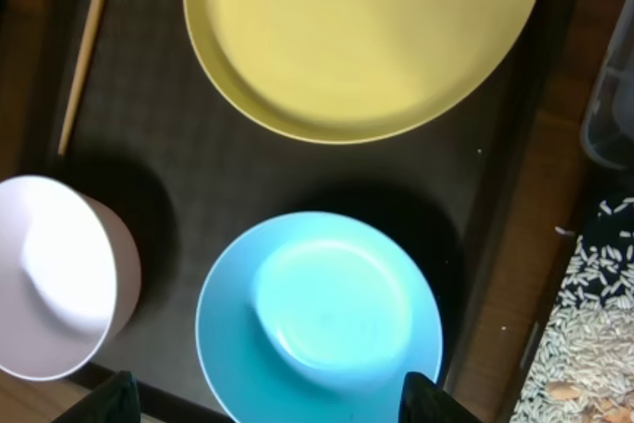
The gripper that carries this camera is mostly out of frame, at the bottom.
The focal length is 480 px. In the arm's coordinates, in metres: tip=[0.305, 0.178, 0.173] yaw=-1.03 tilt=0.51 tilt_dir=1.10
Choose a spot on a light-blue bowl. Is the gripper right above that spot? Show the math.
Light-blue bowl: at (321, 331)
Spot straight below the gripper: (354, 304)
Offset right in the picture: about -0.018 m
Offset up in the picture: about -0.016 m
Picture right, in the arm's axes = (cos(yaw), sin(yaw)) = (cos(-1.03), sin(-1.03)) = (0.515, -0.857)
Picture up, in the arm's axes = (-sin(yaw), cos(yaw)) = (0.857, 0.515)
Move = offset right * picture right + offset up * picture up = -0.018 * (0.515, -0.857) + (-0.016) * (0.857, 0.515) = (-0.023, 0.007) m
Goal = tip + move = (0.305, 0.178) + (-0.023, 0.007) = (0.282, 0.185) m
Distance to move = sqrt((-0.023)^2 + 0.007^2) = 0.024 m
Lined up (within 0.02 m)? 0.024 >= 0.02, so no
